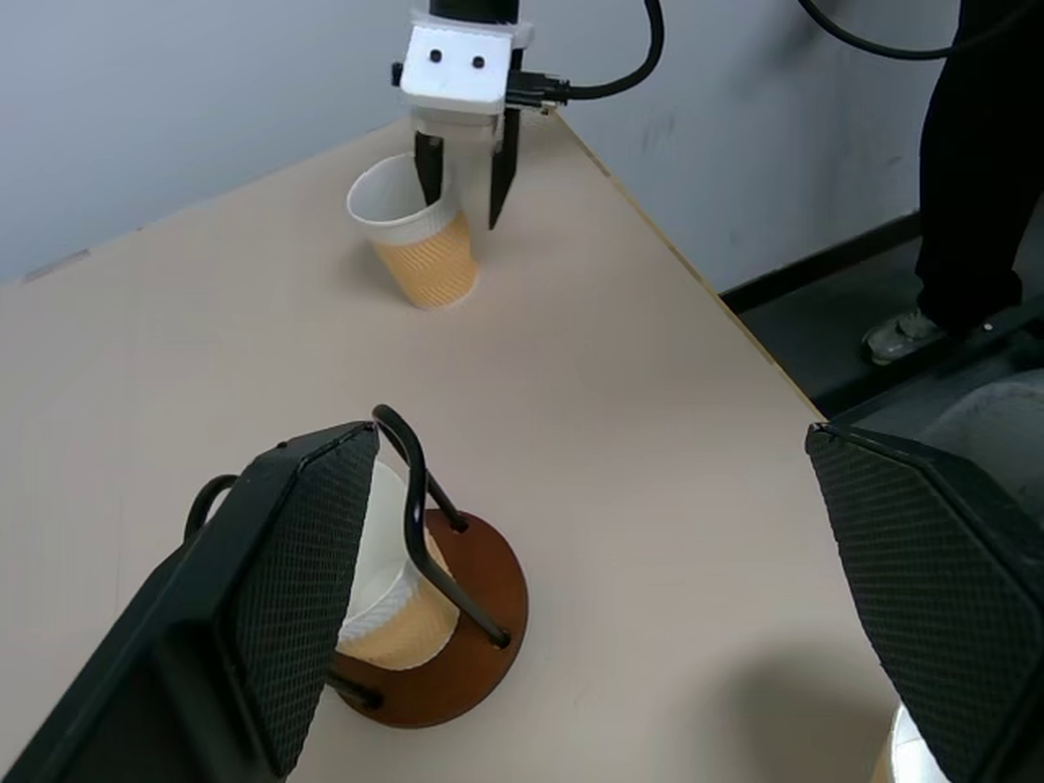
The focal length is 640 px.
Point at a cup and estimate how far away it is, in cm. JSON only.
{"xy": [421, 243], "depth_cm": 39.3}
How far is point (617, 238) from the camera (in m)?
0.439
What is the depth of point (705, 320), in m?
0.385
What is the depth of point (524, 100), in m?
0.326
